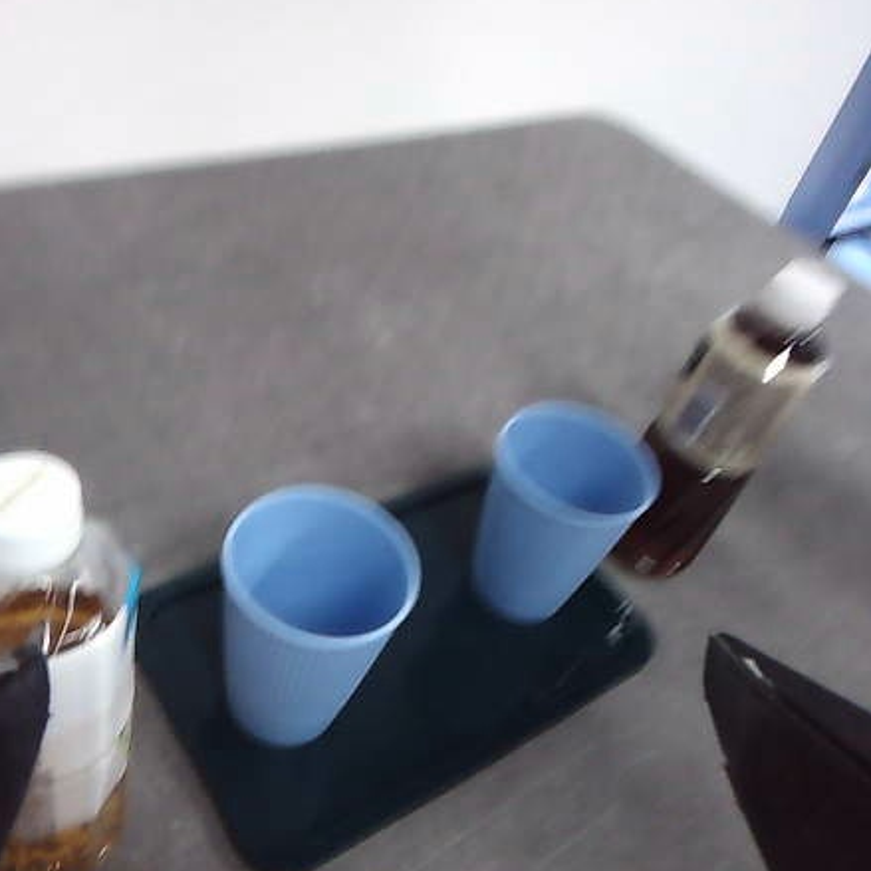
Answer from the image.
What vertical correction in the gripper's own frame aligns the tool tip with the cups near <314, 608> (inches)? The gripper's vertical error to the cups near <314, 608>, expressed in its own frame, is 6.2 in down.
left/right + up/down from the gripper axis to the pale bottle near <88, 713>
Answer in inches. To center the pale bottle near <88, 713> on the tool axis, the gripper moves 3.6 in to the left and 4.1 in down.
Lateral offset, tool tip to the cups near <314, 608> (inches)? 1.3 in to the left to line up with the cups near <314, 608>.
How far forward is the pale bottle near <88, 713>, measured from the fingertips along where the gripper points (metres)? 0.128 m from the fingertips.
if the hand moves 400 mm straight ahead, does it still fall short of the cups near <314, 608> no
